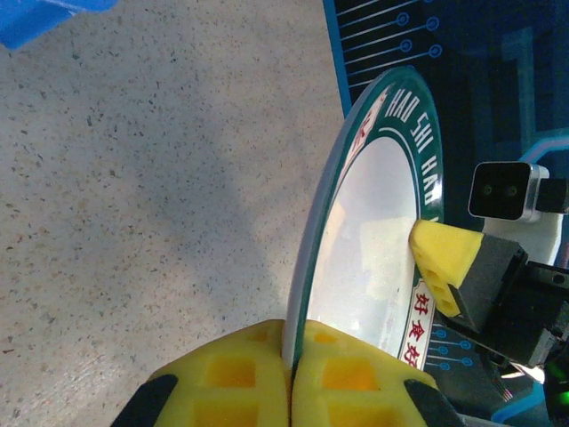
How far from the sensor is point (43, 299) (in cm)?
17.5

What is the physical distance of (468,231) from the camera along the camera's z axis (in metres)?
0.19

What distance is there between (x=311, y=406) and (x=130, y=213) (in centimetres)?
19.6

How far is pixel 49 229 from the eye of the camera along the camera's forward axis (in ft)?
0.58

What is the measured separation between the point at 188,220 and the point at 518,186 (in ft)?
0.77

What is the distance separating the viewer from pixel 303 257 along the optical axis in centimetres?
7.4

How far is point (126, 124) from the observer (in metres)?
0.22

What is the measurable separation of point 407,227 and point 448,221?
1.371 feet

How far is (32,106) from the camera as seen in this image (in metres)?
0.17

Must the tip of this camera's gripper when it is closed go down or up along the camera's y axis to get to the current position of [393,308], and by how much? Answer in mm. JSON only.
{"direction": "down", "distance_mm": 21}

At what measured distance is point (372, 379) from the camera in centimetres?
6.5

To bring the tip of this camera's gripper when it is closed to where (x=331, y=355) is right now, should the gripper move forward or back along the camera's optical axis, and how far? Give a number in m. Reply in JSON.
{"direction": "back", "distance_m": 0.022}

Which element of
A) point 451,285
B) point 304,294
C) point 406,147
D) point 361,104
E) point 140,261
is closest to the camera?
point 304,294

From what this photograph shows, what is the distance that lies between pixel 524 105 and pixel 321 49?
28.6 centimetres

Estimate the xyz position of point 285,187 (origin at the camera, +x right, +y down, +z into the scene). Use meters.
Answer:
(0.001, -0.028, 0.376)

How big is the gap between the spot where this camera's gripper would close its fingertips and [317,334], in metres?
0.01

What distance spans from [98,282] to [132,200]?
53 mm

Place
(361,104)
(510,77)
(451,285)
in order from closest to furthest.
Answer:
(361,104)
(451,285)
(510,77)

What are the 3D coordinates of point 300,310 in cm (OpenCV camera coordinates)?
(0.3, 2.0, 7.2)

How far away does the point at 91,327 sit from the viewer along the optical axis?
19.4 cm

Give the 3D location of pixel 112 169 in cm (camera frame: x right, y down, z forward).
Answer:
(-10.5, -2.7, 21.0)

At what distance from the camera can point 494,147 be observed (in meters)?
0.50

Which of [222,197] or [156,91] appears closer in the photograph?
[156,91]

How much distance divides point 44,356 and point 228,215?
0.16m

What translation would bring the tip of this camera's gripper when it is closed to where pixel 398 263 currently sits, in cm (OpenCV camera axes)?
(6.4, -0.5, 10.4)

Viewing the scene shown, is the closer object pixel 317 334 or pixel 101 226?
pixel 317 334

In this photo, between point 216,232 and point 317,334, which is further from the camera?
point 216,232
